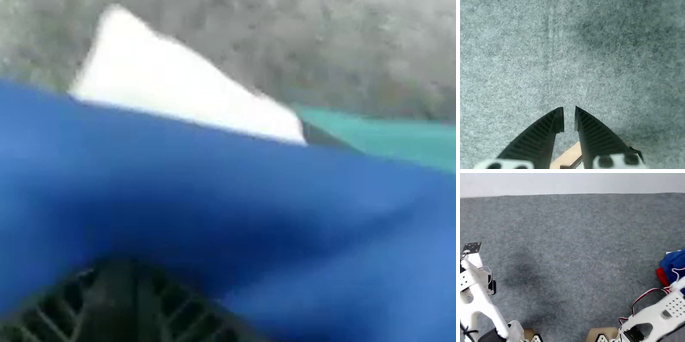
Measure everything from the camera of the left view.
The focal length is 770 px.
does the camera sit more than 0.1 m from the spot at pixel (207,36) yes
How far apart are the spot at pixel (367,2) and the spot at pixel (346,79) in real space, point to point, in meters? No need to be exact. It comes to 0.02 m.
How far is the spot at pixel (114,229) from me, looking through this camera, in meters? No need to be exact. The depth is 0.13 m.
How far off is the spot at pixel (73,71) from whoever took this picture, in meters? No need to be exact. Roughly 0.21 m from the viewpoint.
